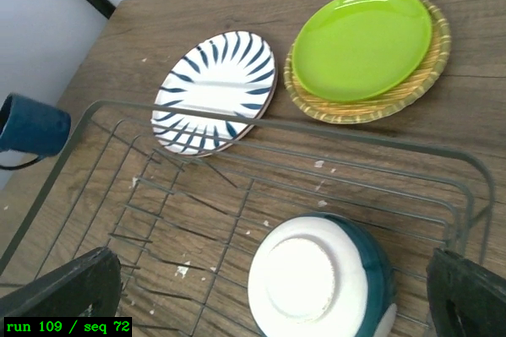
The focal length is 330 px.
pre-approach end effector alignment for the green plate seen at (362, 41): Right by 3.9 inches and up by 1.0 inches.
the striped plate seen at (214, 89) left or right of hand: Left.
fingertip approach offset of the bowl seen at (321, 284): 3.4 inches.
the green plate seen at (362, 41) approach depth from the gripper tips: 12.5 inches.
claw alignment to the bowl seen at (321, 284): Right by 1.3 inches and down by 3.9 inches.
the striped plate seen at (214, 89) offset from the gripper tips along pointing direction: 15.2 inches.
